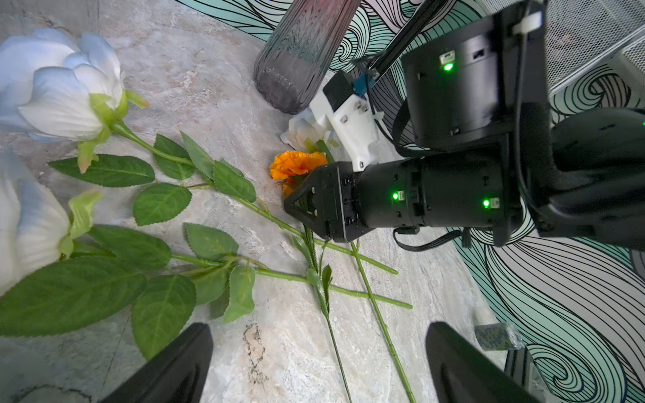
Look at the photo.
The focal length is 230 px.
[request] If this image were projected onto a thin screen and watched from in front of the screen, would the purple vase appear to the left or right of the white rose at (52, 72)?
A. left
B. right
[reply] B. right
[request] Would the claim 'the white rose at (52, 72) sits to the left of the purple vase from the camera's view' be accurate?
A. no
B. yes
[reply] B. yes
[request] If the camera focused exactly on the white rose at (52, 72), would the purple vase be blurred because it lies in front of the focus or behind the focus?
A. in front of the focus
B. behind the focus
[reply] B. behind the focus
